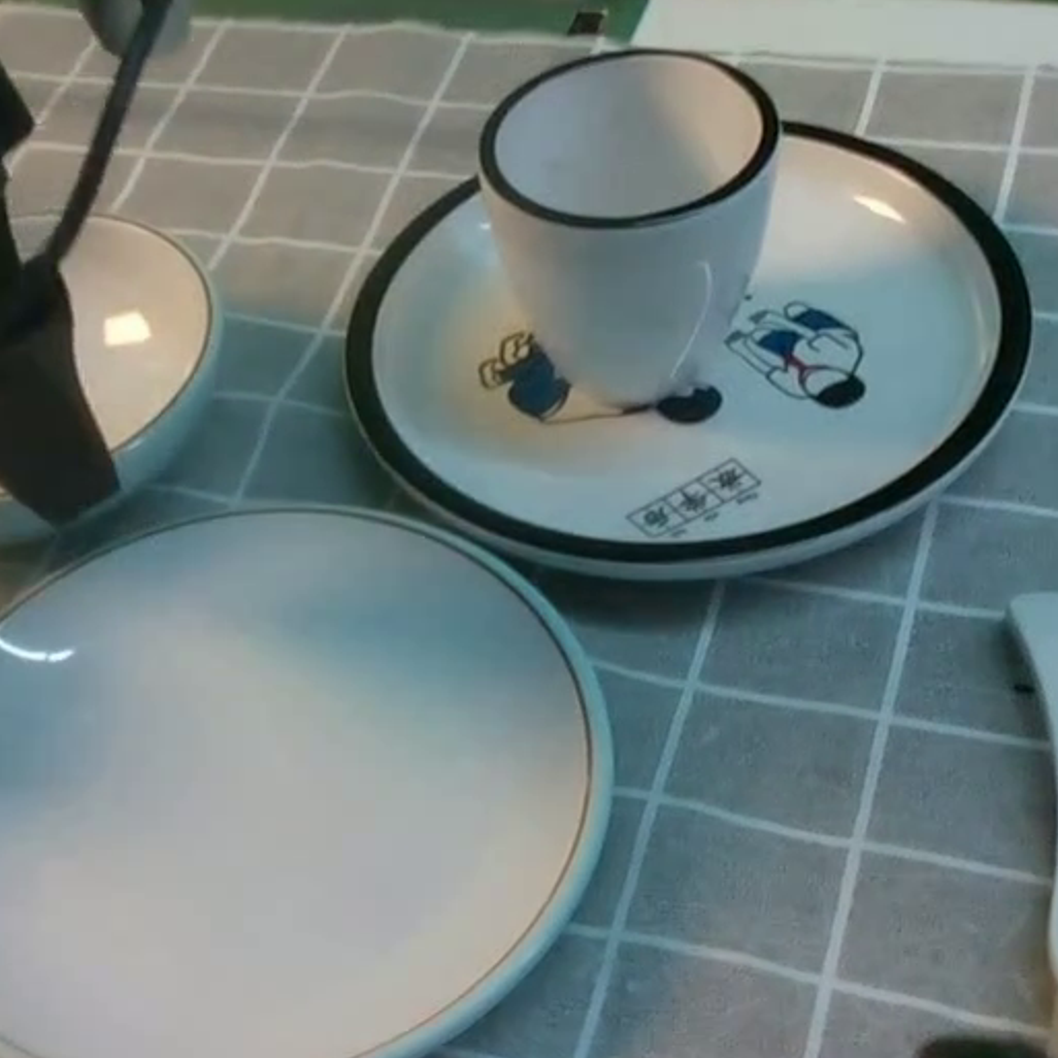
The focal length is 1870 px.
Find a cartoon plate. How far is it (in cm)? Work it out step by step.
Position in the image: (731, 479)
Opposite edges: (357, 422), (1027, 303)
Apparent span = √((1027 − 357)² + (422 − 303)²) = 680 px
Real span ≈ 18.9 cm
Depth = focal length × real span ÷ apparent span = 1870 × 18.9 ÷ 680 = 52.0 cm
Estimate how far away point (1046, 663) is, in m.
0.462
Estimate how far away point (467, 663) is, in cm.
48.1
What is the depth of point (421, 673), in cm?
48.4
